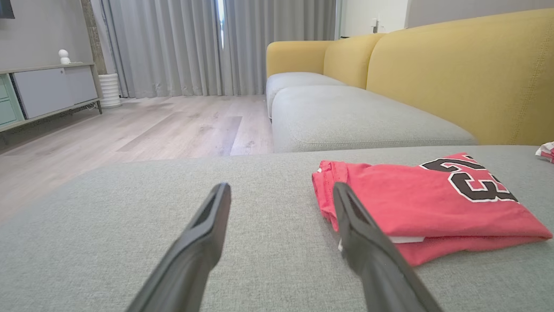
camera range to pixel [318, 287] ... 8.2 in.
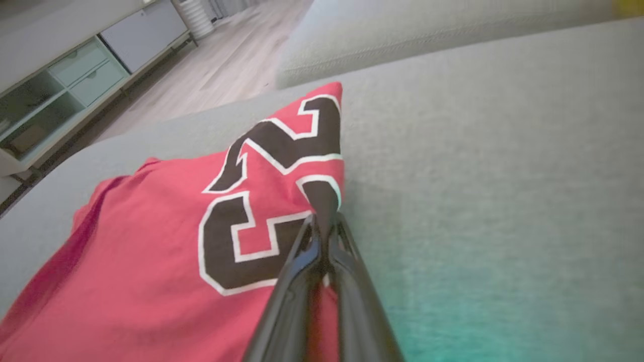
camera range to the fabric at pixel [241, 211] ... 4.2 in.
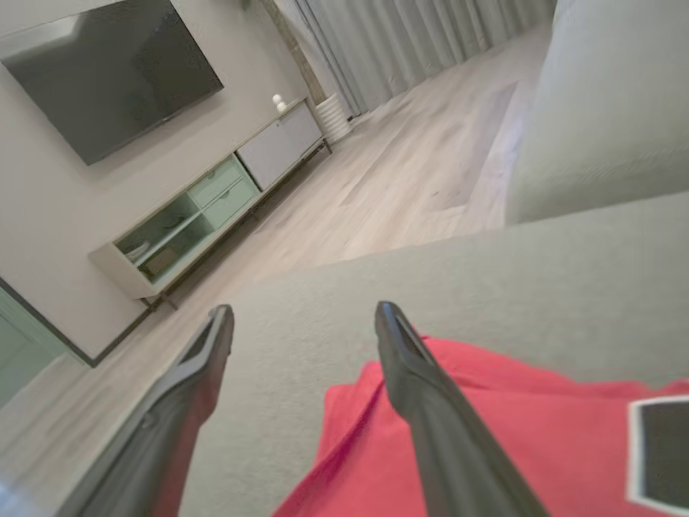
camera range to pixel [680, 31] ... 20.2 in.
